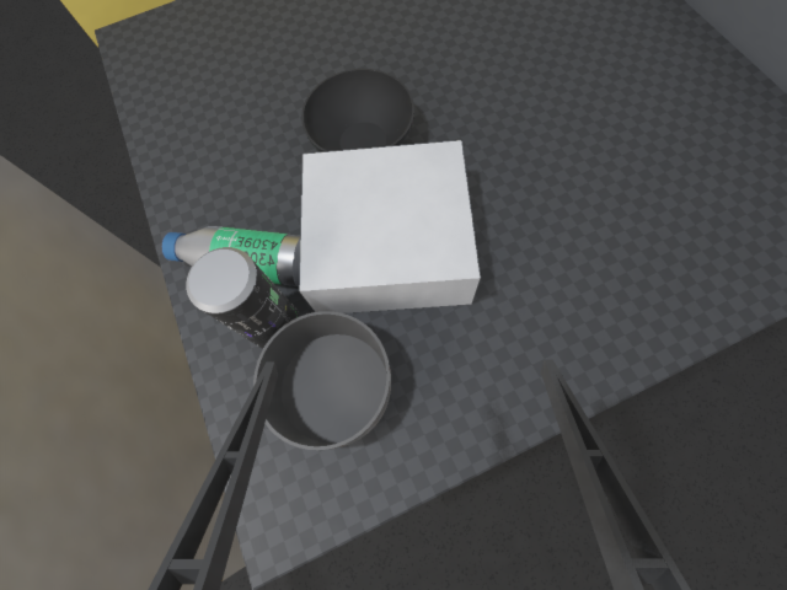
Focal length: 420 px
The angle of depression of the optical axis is 69°.
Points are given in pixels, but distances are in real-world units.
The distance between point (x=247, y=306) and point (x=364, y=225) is 0.13 m.
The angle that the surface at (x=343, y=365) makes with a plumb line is 90°.
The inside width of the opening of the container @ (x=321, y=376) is 0.11 m.
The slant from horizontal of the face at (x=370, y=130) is 0°.
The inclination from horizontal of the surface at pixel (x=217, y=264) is 0°.
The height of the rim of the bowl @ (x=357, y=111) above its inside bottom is 0.05 m.
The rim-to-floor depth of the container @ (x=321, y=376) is 0.06 m.
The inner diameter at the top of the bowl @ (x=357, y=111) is 0.12 m.
